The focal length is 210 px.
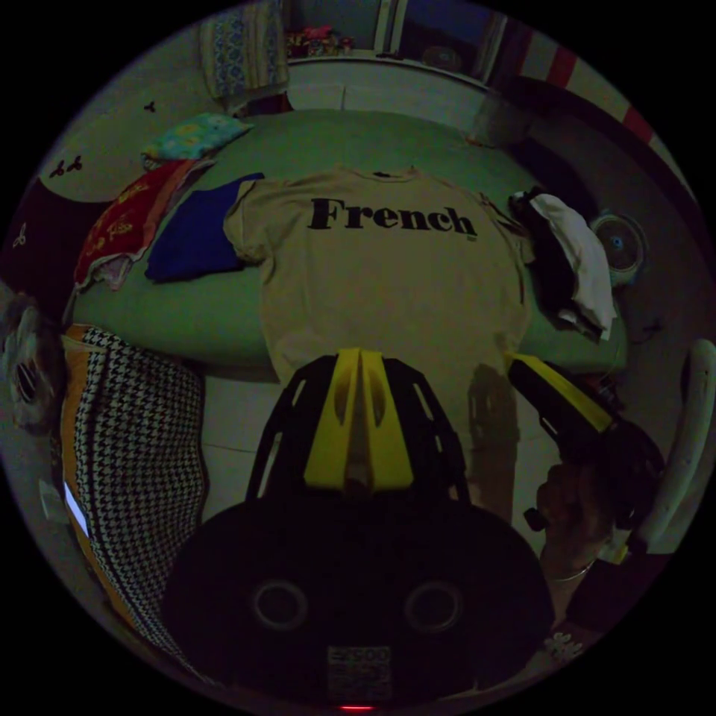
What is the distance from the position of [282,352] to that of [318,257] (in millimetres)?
218

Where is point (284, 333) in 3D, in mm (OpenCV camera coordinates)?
(-148, -62, 390)

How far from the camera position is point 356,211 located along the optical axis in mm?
447

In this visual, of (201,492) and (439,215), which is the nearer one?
(439,215)

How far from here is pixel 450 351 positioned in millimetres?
384

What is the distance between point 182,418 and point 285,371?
648 millimetres

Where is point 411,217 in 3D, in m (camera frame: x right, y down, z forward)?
(0.131, -0.383, 0.457)

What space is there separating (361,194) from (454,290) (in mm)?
369

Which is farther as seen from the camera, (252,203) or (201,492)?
(201,492)

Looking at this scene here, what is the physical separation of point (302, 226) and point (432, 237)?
0.317 metres

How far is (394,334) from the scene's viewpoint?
1.280ft

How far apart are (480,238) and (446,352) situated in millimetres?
356

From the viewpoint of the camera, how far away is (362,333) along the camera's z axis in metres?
0.388

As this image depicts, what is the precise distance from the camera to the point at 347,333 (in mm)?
387

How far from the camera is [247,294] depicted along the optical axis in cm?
39.4

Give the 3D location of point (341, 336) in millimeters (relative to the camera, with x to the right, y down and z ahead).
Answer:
(-34, -53, 385)

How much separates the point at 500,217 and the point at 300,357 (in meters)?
0.689

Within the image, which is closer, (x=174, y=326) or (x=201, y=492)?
(x=174, y=326)

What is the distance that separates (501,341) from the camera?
15.18 inches

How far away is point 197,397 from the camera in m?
0.763

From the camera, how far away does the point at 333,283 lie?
0.407 metres
